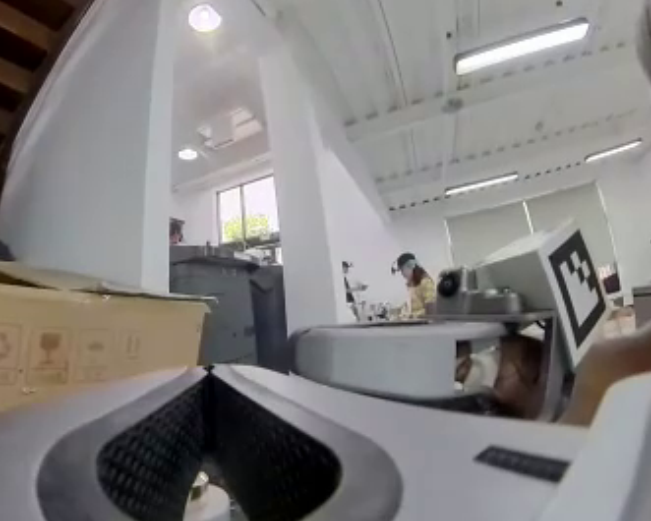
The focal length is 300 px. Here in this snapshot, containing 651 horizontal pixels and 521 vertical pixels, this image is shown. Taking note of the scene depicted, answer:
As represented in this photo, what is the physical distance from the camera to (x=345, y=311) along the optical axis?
1497mm

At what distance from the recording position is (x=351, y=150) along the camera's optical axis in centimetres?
333.8

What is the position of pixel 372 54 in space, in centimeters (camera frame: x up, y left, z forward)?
(163.3, -50.0, 219.5)

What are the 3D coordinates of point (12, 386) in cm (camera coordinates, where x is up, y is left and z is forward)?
(-15.8, 30.9, 19.3)

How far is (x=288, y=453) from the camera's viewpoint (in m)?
0.074

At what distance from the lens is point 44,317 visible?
9.02 inches

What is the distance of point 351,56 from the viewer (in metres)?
2.178

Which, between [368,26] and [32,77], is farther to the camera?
[368,26]

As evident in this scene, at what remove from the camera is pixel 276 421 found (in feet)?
0.254

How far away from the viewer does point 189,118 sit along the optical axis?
9.664 feet

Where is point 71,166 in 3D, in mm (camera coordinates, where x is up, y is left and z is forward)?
(370, 997, 851)

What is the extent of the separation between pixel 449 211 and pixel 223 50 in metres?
5.028

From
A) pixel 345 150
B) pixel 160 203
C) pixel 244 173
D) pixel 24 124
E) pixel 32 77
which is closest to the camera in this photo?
pixel 160 203

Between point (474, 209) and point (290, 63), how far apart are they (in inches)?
208.87

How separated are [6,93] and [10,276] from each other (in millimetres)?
1452

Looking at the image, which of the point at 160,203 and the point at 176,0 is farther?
the point at 176,0

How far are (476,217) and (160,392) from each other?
6607 millimetres

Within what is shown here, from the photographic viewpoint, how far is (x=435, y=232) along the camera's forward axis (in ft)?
19.653

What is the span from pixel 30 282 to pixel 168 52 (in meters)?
0.945

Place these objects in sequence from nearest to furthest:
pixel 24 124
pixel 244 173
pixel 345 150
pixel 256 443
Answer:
1. pixel 256 443
2. pixel 24 124
3. pixel 345 150
4. pixel 244 173

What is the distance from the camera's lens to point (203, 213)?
3.914 metres

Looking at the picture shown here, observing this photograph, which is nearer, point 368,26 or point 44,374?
point 44,374

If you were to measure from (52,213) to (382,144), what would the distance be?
11.940 ft
